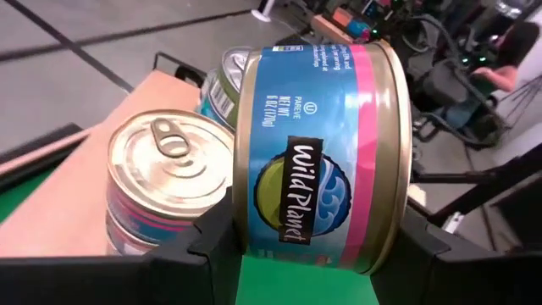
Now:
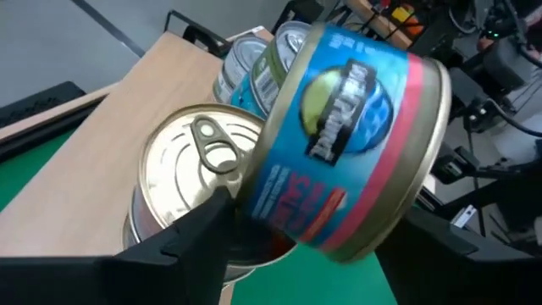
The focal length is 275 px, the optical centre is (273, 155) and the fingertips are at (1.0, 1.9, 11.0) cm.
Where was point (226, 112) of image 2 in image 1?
[181, 115]
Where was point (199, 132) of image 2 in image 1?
[157, 128]
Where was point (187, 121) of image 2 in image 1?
[147, 121]
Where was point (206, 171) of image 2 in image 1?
[161, 155]
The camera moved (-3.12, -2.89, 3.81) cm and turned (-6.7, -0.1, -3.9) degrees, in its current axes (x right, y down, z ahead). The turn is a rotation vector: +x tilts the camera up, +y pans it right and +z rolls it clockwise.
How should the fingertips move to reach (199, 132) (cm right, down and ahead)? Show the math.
In image 1: (157, 128)
Lens distortion: small
With the camera's turn undone = (157, 128) rotated by (6.7, 0.1, 3.9) degrees = (158, 87)
Shift in y = 87 - 132 = -45 px
Pixels from centre = 87 - 155 = -68 px
Depth = (focal length × move down - pixels from centre × move ahead) / shift = (275 × (-2.89) - (-68) × 3.81) / (-45) = (-794.75 - (-259.08)) / (-45) = -535.67 / (-45) = 11.9 cm
Right of the camera = (x - centre x) × depth / focal length = (199 - 273) × 11.9 / 275 = -3.2 cm
Down from the camera = (y - centre y) × depth / focal length = (132 - 155) × 11.9 / 275 = -1.0 cm
Offset = (right, down, depth) - fingertips = (-3.2, -1.0, 11.9) - (1.0, 1.9, 11.0) = (-4.2, -2.9, 0.9) cm
Between the fingers? no
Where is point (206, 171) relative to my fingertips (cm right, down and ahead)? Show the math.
In image 1: (161, 155)
Lens distortion: small
With the camera's turn undone = (161, 155) rotated by (6.7, 0.1, 3.9) degrees = (162, 115)
Shift in y = 115 - 171 = -56 px
Pixels from centre = 115 - 155 = -40 px
Depth = (focal length × move down - pixels from centre × move ahead) / shift = (275 × (-2.89) - (-40) × 3.81) / (-56) = (-794.75 - (-152.4)) / (-56) = -642.35 / (-56) = 11.5 cm
Right of the camera = (x - centre x) × depth / focal length = (206 - 273) × 11.5 / 275 = -2.8 cm
Down from the camera = (y - centre y) × depth / focal length = (171 - 155) × 11.5 / 275 = 0.7 cm
Offset = (right, down, depth) - fingertips = (-2.8, 0.7, 11.5) - (1.0, 1.9, 11.0) = (-3.8, -1.2, 0.5) cm
Between the fingers? maybe
